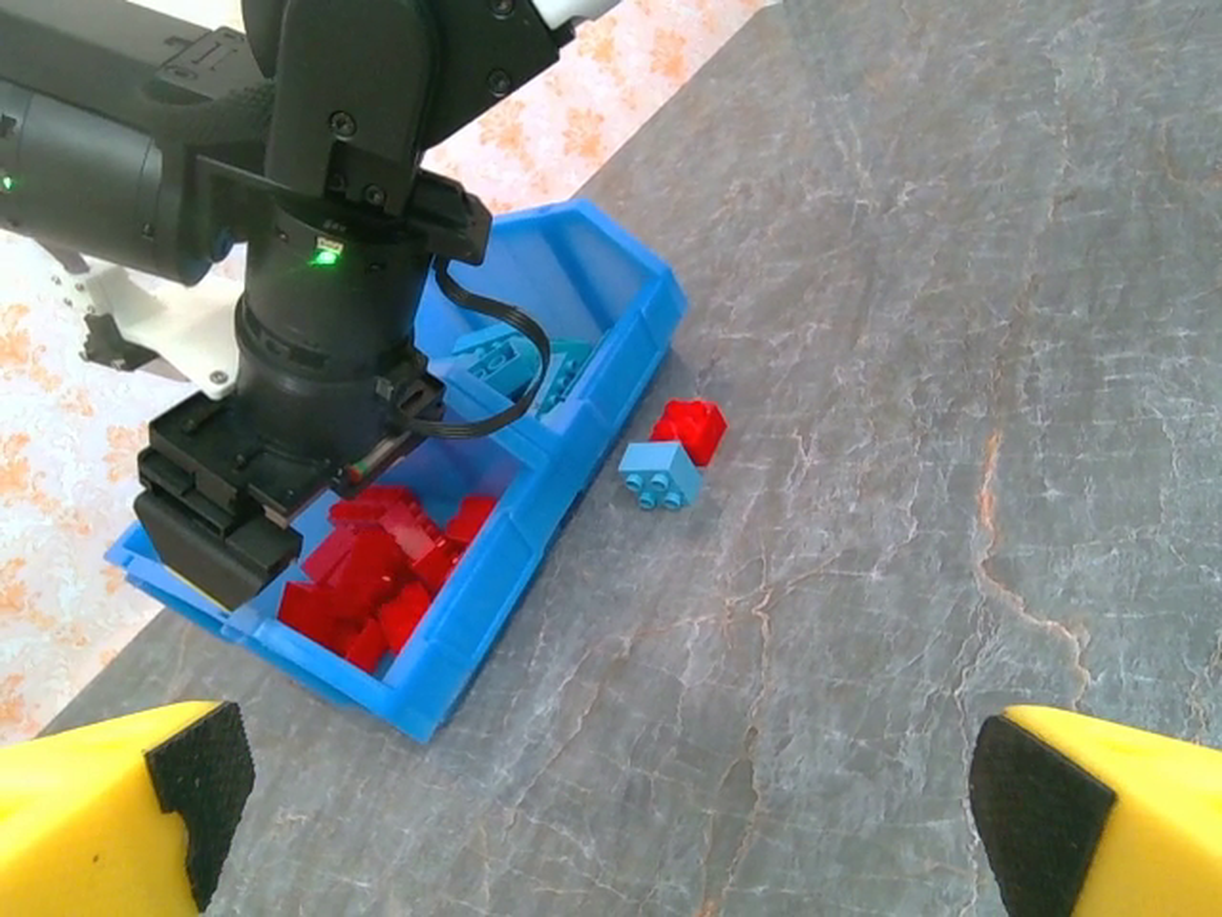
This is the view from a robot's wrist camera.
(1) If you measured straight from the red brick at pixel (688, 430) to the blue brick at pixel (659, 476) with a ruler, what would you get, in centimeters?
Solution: 4.0 cm
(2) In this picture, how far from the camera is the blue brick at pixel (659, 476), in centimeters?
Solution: 38.9 cm
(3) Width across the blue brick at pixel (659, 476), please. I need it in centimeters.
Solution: 4.4 cm
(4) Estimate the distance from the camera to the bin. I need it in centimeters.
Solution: 38.2 cm
